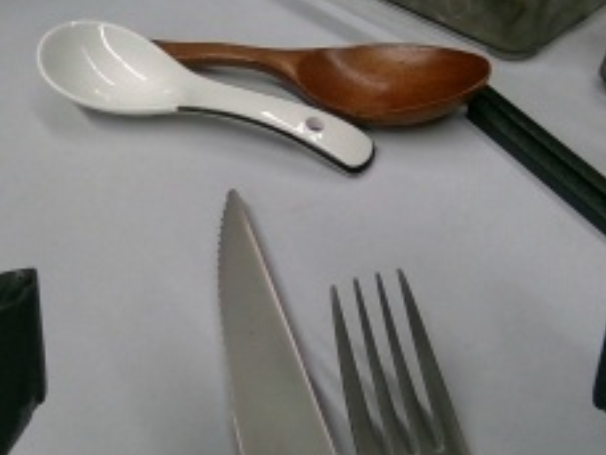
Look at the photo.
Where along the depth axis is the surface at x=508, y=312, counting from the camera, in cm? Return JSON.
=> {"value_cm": 15.1}
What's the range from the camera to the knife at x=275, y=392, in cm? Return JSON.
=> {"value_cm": 13.8}
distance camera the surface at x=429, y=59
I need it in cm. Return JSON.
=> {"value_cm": 19.7}
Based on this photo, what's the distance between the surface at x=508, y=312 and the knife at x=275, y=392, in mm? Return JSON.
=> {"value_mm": 63}
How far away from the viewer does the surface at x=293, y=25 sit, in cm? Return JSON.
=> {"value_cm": 24.9}
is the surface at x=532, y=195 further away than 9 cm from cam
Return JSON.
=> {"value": true}
